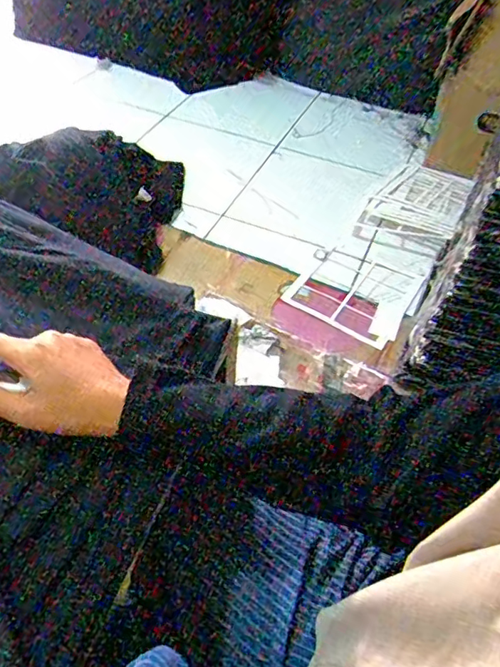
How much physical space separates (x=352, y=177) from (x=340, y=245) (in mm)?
352

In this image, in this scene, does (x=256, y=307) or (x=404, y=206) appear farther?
(x=404, y=206)

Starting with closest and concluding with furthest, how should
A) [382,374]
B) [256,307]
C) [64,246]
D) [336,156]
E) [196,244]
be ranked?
[64,246]
[382,374]
[256,307]
[196,244]
[336,156]

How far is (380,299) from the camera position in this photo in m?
0.976

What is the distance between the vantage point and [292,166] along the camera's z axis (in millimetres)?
1348

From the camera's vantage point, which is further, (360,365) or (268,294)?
(268,294)

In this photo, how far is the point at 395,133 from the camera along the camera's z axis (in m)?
1.383

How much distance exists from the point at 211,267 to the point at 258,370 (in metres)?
0.260

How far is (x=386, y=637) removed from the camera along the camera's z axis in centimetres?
33.7

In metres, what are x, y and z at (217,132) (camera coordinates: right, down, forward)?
(-0.084, -0.524, 1.368)

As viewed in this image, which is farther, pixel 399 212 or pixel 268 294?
pixel 399 212

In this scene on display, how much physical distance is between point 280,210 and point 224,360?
700 mm

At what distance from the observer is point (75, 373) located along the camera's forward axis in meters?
0.381

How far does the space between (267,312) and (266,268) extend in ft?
0.422

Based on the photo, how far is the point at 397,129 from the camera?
54.67 inches

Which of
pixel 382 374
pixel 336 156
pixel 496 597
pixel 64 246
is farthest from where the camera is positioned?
pixel 336 156

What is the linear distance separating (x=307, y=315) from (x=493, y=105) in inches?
26.32

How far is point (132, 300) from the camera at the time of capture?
48.7 centimetres

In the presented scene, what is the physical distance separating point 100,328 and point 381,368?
501mm

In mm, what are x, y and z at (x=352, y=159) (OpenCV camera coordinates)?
(259, -436, 1319)

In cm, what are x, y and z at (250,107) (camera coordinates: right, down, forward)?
(0.1, -59.0, 136.9)

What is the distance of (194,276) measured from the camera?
3.108 ft

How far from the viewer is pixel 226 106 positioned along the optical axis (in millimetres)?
1369
